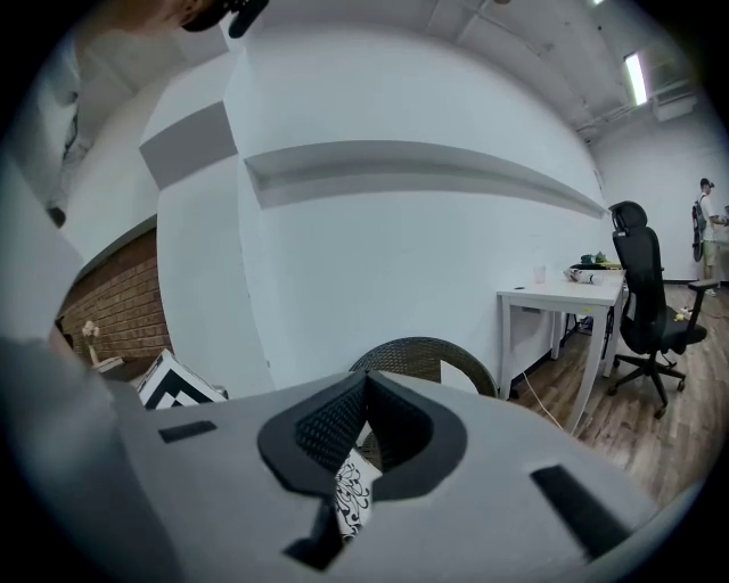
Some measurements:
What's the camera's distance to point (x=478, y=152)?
64.1cm
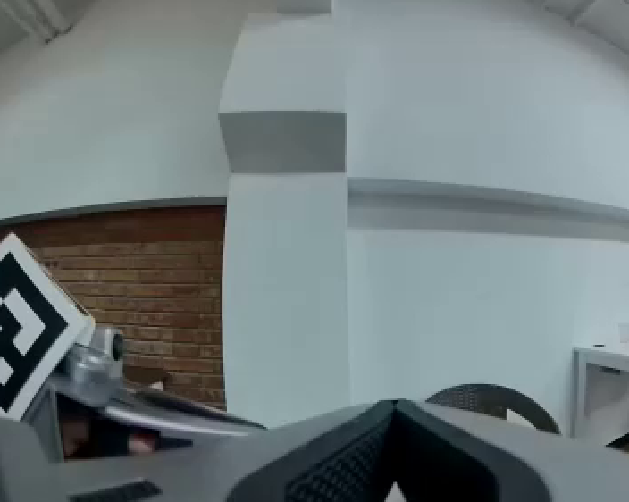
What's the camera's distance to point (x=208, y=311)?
111.2cm
